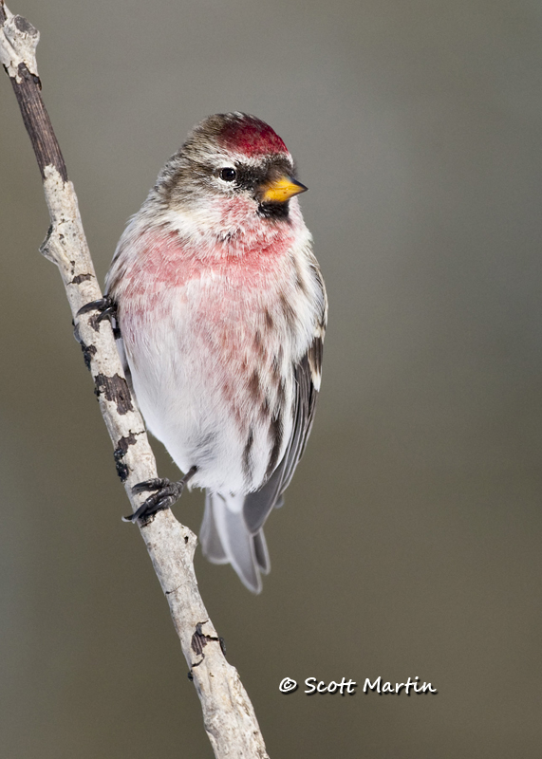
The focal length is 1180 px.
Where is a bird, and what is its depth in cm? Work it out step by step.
Position in the image: (224, 328)
Edges: (216, 116), (251, 590)
Apparent span = sqrt((251 - 216)**2 + (590 - 116)**2) = 475 px
True span ~ 12.0 cm
Depth = focal length * true span / apparent span = 1180 * 12.0 / 475 = 29.8 cm
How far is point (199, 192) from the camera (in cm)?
29.6
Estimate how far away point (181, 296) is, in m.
0.29
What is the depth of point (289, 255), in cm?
30.1
